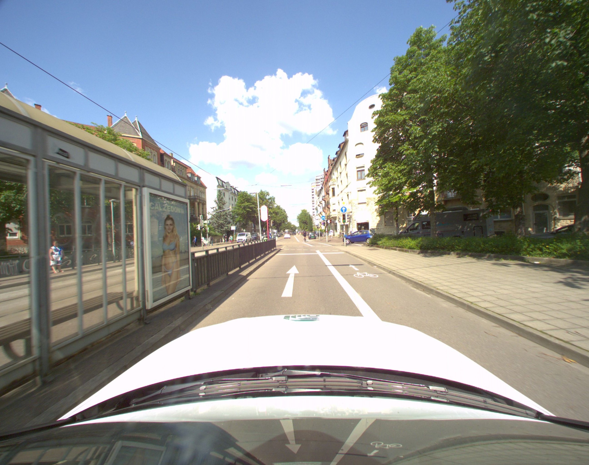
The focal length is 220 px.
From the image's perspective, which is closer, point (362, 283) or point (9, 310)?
point (9, 310)

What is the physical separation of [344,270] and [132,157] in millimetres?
7226

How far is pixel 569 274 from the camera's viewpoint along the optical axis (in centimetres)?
549

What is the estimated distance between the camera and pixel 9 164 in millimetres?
1907

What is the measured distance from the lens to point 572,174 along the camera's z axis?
862 cm

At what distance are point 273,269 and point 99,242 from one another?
6.50 m

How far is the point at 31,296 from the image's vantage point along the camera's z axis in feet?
6.62

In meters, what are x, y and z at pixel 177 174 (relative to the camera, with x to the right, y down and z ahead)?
(-2.68, -1.25, 4.88)

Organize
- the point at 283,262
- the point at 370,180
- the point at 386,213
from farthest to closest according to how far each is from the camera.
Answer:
the point at 386,213 → the point at 370,180 → the point at 283,262

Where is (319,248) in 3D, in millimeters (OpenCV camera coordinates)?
(1891, 1533, 20111)

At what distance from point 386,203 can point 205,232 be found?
32.6m

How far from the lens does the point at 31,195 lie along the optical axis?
2.06m

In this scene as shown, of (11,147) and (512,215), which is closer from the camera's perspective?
(11,147)

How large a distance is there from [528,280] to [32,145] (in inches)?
349

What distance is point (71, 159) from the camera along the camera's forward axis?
2387mm

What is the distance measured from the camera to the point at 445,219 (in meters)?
16.5

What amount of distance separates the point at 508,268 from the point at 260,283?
747 cm

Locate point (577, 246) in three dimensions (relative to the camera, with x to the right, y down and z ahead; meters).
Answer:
(8.53, 0.45, 6.73)

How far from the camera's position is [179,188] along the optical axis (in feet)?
14.5

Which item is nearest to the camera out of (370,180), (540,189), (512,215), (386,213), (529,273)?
(529,273)

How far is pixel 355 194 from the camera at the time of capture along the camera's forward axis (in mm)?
32864

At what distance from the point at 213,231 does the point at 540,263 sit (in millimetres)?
47852
